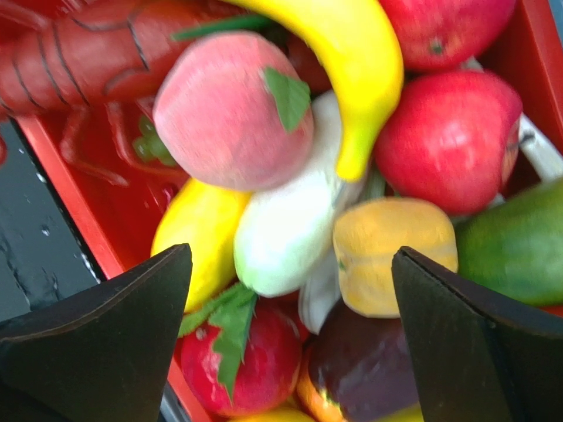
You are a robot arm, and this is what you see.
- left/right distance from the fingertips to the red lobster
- Around 9.3cm left.
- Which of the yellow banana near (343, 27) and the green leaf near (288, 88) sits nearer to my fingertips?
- Go with the green leaf.
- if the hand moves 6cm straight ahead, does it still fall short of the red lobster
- yes
